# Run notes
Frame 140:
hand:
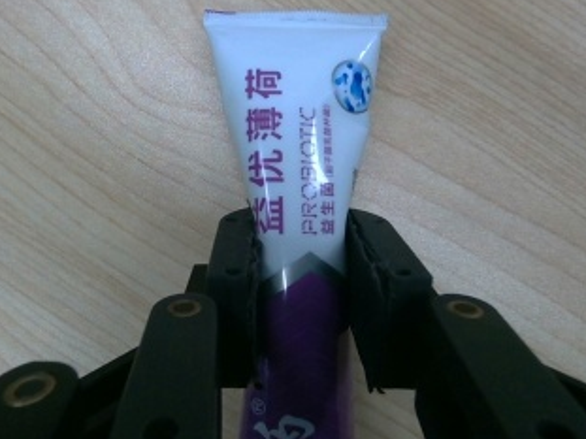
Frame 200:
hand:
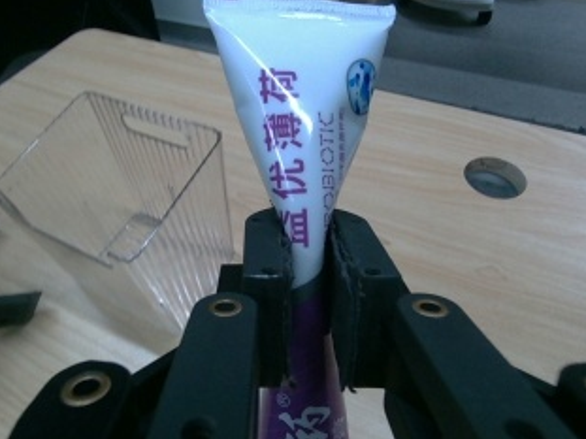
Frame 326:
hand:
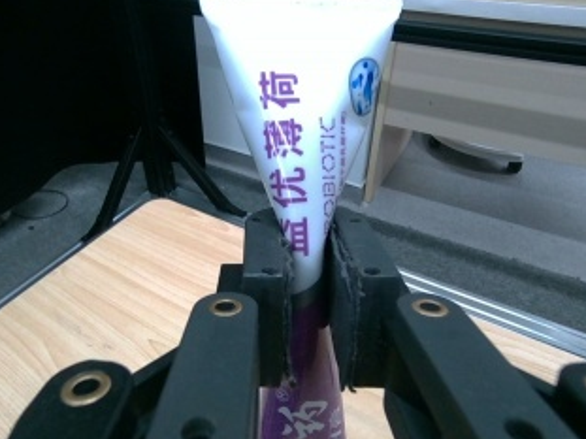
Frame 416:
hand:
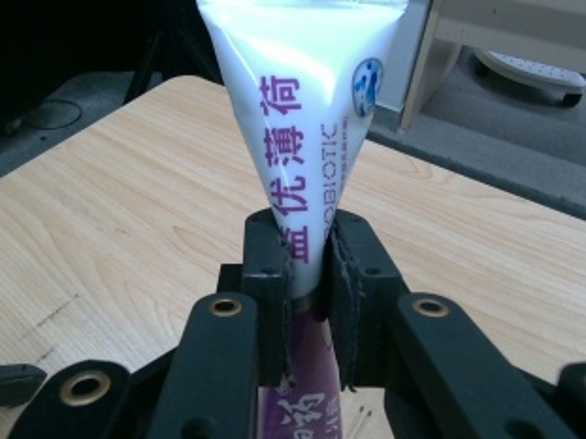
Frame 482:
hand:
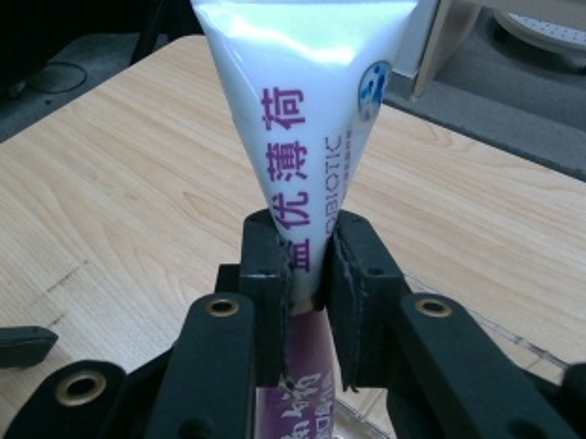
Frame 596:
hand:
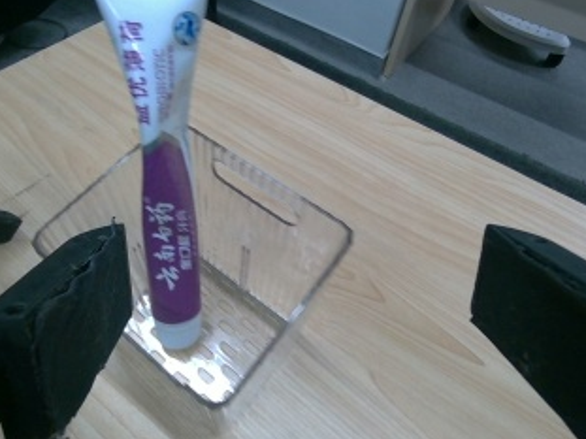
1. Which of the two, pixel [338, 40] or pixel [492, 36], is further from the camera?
pixel [492, 36]
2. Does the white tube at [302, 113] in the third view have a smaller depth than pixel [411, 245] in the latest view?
yes
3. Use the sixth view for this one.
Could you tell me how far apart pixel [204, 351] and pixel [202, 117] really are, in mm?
approx. 217 millimetres
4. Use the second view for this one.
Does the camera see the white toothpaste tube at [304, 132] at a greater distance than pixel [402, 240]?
no
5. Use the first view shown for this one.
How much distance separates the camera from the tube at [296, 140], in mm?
approx. 84 millimetres
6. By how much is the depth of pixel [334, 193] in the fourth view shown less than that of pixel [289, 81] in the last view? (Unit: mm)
332 millimetres
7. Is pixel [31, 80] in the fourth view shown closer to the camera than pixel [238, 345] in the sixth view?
no
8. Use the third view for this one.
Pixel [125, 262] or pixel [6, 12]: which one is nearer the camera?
pixel [125, 262]
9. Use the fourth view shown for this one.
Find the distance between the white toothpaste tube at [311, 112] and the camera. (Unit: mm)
approx. 78 millimetres
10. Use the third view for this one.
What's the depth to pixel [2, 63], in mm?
approx. 1164 millimetres
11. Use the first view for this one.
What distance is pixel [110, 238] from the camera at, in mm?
approx. 112 millimetres
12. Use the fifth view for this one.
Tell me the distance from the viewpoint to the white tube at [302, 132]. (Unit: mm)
approx. 79 millimetres
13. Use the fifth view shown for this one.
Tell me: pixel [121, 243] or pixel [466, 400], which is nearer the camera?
pixel [466, 400]
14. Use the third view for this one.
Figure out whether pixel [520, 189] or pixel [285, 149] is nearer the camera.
pixel [285, 149]
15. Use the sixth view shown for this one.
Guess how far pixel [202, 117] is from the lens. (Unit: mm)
approx. 375 millimetres
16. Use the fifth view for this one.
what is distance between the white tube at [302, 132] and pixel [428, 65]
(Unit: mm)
approx. 1362 millimetres
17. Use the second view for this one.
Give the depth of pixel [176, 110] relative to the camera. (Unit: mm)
approx. 432 millimetres
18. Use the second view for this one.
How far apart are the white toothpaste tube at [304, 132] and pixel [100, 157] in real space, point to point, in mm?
approx. 249 millimetres
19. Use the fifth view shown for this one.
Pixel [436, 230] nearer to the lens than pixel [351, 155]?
no
